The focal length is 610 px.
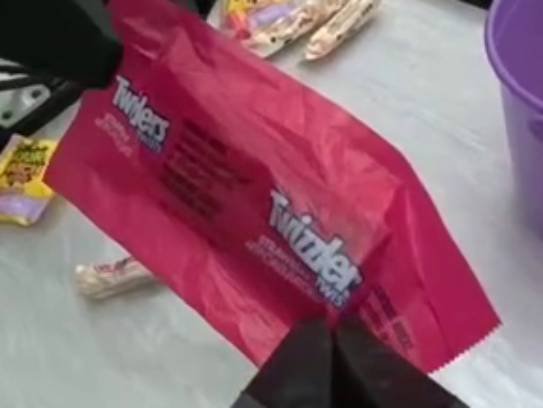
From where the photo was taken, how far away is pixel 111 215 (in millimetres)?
137

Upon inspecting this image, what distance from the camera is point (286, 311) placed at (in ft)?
0.40

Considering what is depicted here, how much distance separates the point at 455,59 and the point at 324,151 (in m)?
0.36

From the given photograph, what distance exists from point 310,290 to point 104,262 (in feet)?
1.06

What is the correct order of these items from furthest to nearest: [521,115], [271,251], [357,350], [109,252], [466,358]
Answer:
[109,252]
[466,358]
[521,115]
[271,251]
[357,350]

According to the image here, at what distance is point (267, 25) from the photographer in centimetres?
51.0

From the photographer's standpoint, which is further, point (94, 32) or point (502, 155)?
point (502, 155)

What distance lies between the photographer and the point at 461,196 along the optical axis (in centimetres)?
36.8

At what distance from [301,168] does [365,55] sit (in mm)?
379

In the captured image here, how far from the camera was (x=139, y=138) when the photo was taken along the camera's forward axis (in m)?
0.13

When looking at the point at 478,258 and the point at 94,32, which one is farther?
the point at 478,258

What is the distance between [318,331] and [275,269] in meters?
0.03

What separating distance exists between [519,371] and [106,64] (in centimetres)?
25.4

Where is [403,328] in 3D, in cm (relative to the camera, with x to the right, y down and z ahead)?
(2.5, 2.3, 11.3)

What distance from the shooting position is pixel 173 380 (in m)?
0.34

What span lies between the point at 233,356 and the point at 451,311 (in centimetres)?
24.4

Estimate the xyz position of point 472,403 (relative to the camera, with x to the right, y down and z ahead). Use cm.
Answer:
(9.8, 9.7, 29.0)

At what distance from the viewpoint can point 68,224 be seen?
448 millimetres

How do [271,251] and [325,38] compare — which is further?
[325,38]

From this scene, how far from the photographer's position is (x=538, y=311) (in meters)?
0.31

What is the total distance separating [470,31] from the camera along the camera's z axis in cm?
45.9

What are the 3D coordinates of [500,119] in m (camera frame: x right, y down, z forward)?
(0.149, -0.055, 0.398)

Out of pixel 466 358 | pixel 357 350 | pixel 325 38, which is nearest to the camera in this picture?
pixel 357 350
